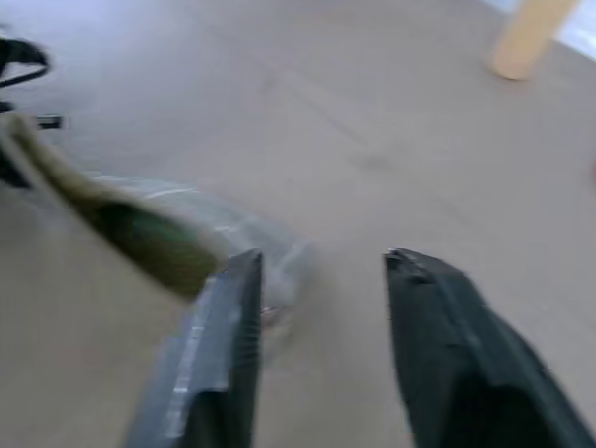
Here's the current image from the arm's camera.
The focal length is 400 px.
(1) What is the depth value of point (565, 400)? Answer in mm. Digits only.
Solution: 63
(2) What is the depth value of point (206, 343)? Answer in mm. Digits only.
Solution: 62
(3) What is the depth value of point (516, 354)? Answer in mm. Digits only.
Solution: 64
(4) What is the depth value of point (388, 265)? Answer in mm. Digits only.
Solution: 97
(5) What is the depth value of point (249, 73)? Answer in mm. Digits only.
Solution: 420
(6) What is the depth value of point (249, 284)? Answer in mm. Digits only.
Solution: 79
